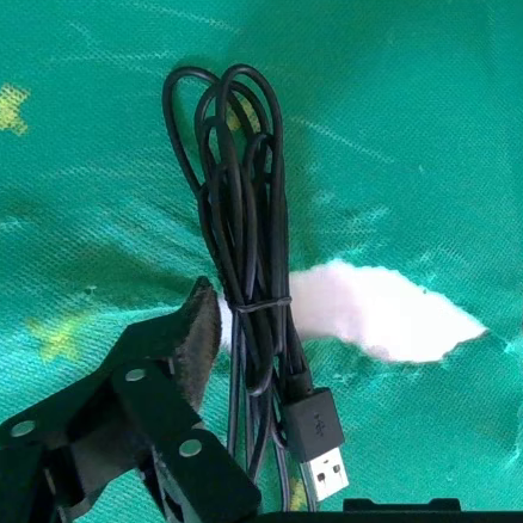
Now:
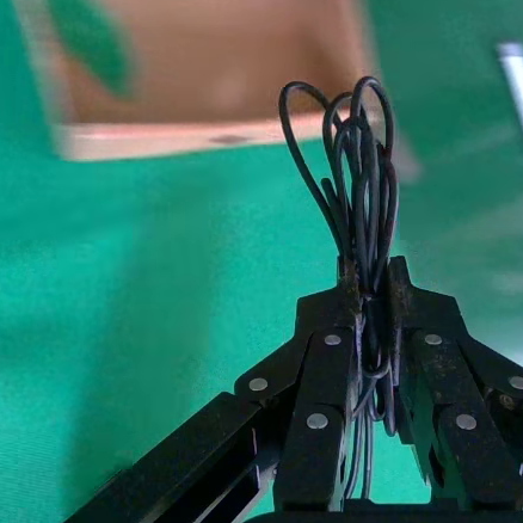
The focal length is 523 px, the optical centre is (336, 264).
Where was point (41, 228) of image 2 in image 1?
out of view
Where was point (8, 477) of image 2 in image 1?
out of view
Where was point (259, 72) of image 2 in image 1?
out of view
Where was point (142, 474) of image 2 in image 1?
on the gripper
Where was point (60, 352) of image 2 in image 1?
out of view
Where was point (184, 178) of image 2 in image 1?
out of view
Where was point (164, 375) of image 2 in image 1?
out of view
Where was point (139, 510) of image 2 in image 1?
on the gripper
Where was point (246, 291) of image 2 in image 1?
out of view
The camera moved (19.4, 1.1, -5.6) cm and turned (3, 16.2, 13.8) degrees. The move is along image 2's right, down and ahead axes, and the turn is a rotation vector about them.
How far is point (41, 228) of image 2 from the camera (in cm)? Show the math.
Same point in image 1: out of view, so can't triangulate
Depth by eye ≈ 27.0 cm
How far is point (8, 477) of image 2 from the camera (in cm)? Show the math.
Same point in image 1: out of view, so can't triangulate
Depth by eye ≈ 25.2 cm
